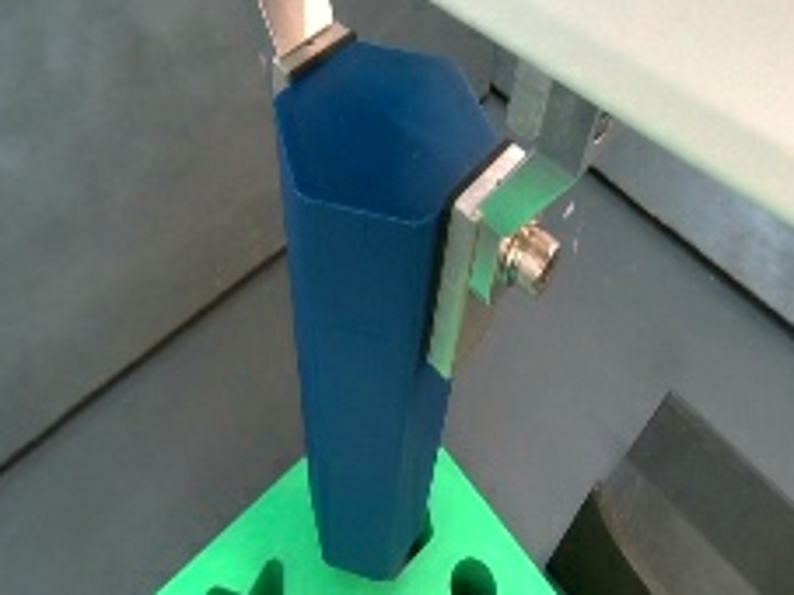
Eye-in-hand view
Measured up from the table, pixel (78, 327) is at 3.3 centimetres.
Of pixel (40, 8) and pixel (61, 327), pixel (61, 327) is lower.
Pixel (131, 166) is 7.3 centimetres above the table.
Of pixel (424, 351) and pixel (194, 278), pixel (194, 278) is lower.
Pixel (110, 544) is 0.0 centimetres above the table.
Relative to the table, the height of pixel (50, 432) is 0.0 centimetres.
